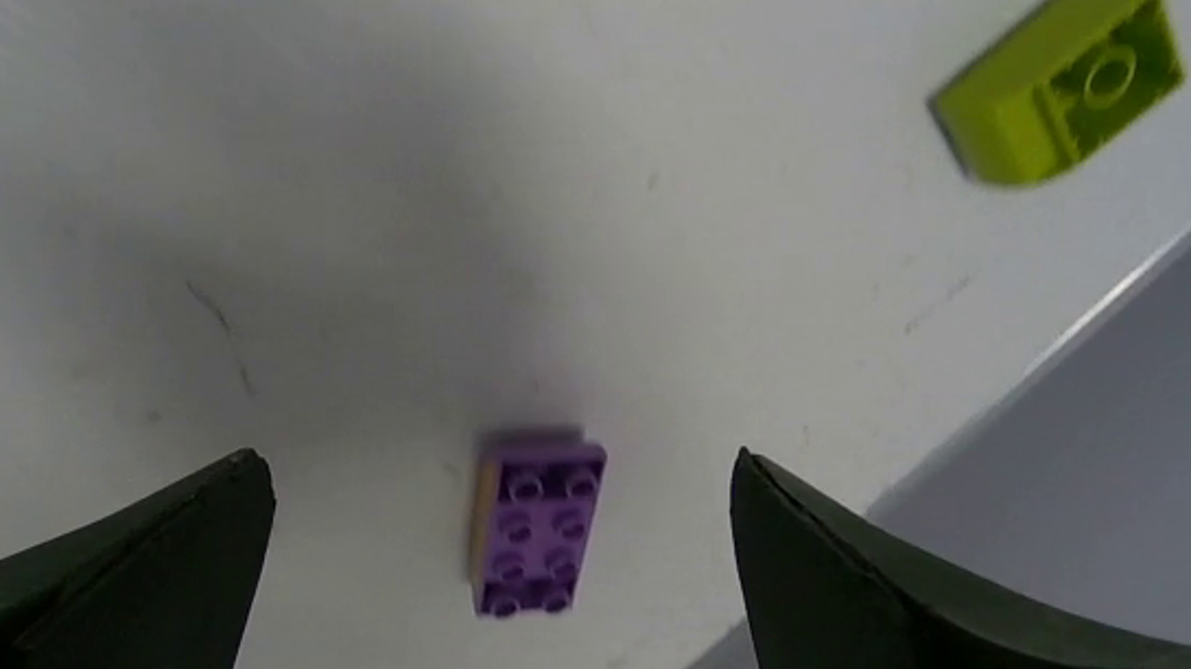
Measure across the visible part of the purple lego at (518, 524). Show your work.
True span ~ 3.3 cm
Endpoints: (476, 519), (586, 534)
Apparent span = sqrt((586 - 476)**2 + (534 - 519)**2) = 111 px
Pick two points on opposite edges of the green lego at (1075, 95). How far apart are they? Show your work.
True span ~ 3.7 cm
Endpoints: (1020, 24), (1109, 137)
Apparent span = sqrt((1109 - 1020)**2 + (137 - 24)**2) = 144 px
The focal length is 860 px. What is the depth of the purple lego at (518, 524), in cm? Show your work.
Depth = focal length * true span / apparent span = 860 * 3.3 / 111 = 25.6 cm
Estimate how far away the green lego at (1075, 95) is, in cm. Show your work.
Depth = focal length * true span / apparent span = 860 * 3.7 / 144 = 22.1 cm
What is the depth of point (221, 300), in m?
0.21
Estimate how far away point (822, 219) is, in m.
0.23
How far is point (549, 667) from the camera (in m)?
0.33
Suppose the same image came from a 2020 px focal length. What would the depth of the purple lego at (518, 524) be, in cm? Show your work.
Depth = focal length * true span / apparent span = 2020 * 3.3 / 111 = 60.1 cm
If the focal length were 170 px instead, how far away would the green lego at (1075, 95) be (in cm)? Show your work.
Depth = focal length * true span / apparent span = 170 * 3.7 / 144 = 4.4 cm
